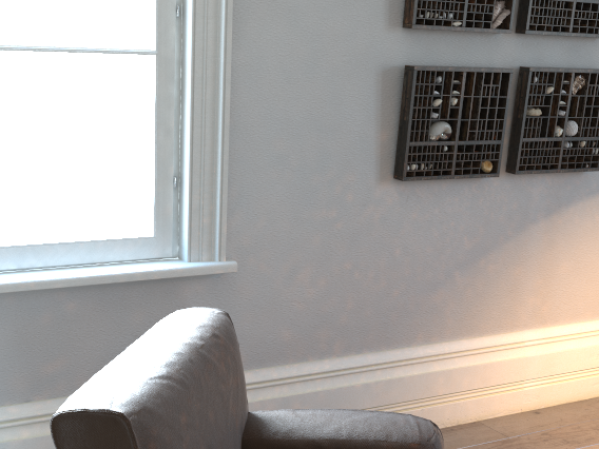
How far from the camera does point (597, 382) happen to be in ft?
14.0

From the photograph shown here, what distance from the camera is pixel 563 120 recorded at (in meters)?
3.82

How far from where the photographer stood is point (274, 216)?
10.7 feet

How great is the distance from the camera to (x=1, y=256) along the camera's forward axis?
2841mm

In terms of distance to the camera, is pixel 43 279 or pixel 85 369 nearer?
pixel 43 279

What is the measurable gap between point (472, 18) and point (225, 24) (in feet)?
3.30

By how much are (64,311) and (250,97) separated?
36.8 inches

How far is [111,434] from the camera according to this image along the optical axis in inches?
69.9

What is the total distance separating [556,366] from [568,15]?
4.83 feet

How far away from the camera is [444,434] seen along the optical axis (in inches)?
148

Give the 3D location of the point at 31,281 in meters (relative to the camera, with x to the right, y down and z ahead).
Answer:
(-0.81, 0.17, 2.80)

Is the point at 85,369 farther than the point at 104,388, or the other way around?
the point at 85,369

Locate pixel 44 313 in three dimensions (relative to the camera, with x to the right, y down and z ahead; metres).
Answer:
(-0.80, 0.28, 2.90)

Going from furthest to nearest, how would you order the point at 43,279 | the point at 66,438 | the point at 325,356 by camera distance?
the point at 325,356 → the point at 43,279 → the point at 66,438

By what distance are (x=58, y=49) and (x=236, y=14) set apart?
0.60m

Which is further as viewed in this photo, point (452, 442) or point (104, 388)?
point (452, 442)

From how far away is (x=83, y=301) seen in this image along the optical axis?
297 cm

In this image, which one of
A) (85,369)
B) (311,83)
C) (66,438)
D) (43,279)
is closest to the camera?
(66,438)

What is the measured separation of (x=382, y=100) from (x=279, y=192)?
52 cm

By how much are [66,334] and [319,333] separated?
97 cm

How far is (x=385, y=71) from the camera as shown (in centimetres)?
341

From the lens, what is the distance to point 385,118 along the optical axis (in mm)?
3445

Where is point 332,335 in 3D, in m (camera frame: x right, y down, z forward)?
(0.12, 0.42, 3.50)
